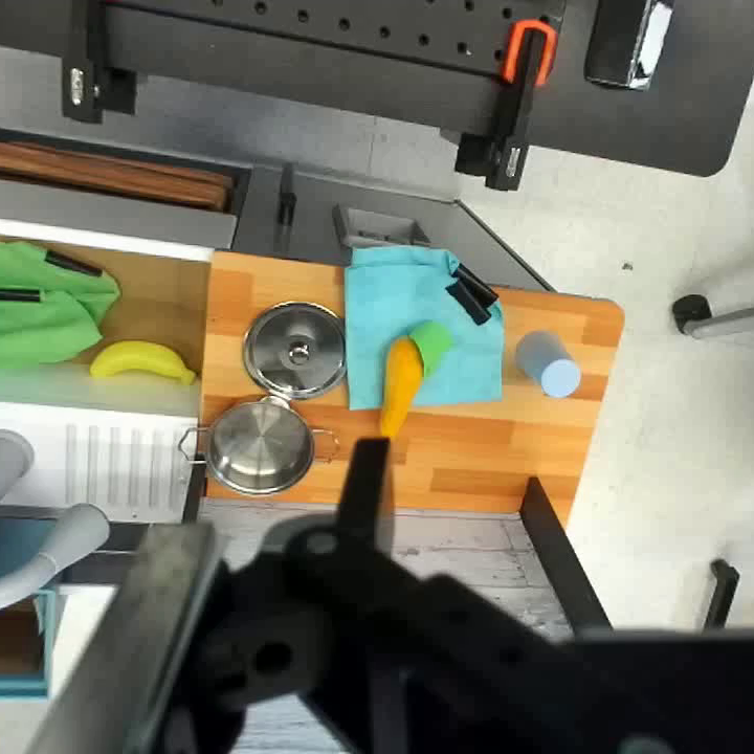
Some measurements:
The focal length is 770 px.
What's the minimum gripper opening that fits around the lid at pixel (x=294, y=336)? 90 mm.
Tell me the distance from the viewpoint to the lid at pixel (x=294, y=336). 697 mm.
